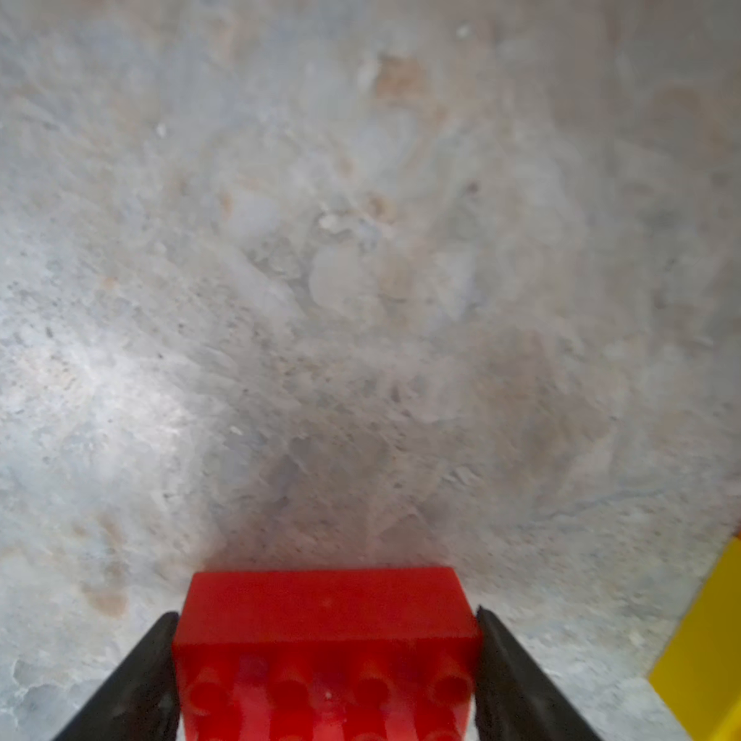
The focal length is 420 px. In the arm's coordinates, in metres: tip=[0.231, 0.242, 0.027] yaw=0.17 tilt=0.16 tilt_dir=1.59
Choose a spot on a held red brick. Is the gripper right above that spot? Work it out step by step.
Held red brick: pixel (323, 649)
Going straight down, the gripper lands at: (324, 627)
Gap right in the image ≈ -0.001 m
Gap up in the image ≈ 0.006 m (measured in the arm's xy plane; from this camera angle, the point appears below the landing spot)
Image right, in the arm's axes = (cos(yaw), sin(yaw)) = (cos(0.17), sin(0.17)) = (0.986, 0.169)
Image up, in the arm's axes = (-sin(yaw), cos(yaw)) = (-0.169, 0.986)
Move = gap right × image right + gap up × image up = -0.001 × (0.986, 0.169) + 0.006 × (-0.169, 0.986) = (-0.002, 0.006) m
Goal = tip + move = (0.231, 0.242) + (-0.002, 0.006) = (0.229, 0.248) m
Length of the move = √((-0.002)² + 0.006²) = 0.006 m
Lined up (within 0.02 m)? 0.006 < 0.02, so yes
